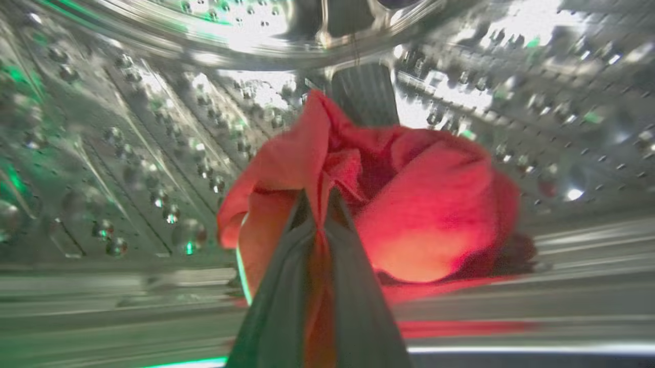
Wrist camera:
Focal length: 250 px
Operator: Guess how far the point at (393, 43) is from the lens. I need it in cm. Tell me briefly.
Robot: Depth: 28 cm.
